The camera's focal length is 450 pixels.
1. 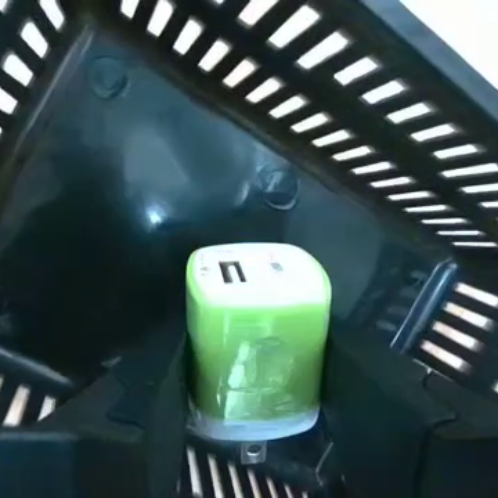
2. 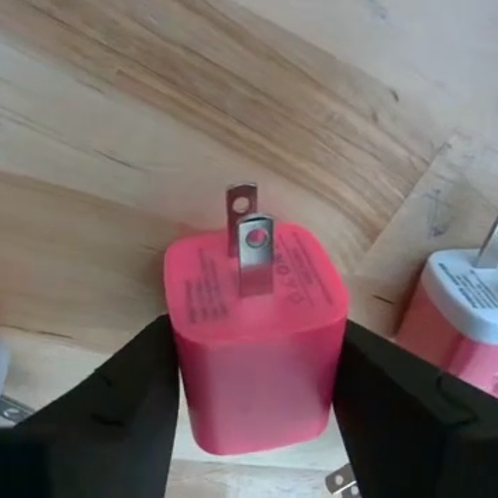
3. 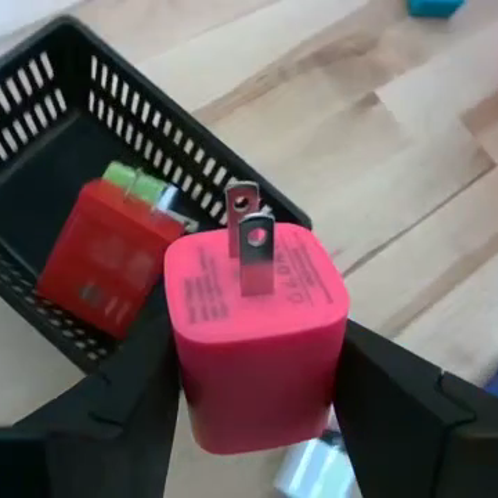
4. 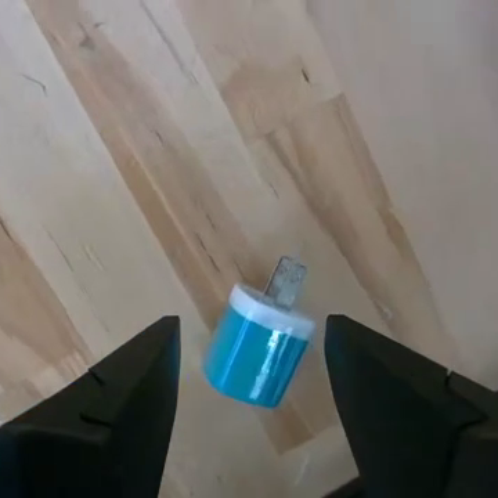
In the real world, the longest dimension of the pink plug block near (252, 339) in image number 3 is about 55 mm.
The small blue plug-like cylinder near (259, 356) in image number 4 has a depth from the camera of 149 mm.
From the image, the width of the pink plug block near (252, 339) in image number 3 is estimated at 31 mm.
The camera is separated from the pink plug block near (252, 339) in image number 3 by 74 mm.
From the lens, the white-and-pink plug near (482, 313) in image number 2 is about 100 mm away.
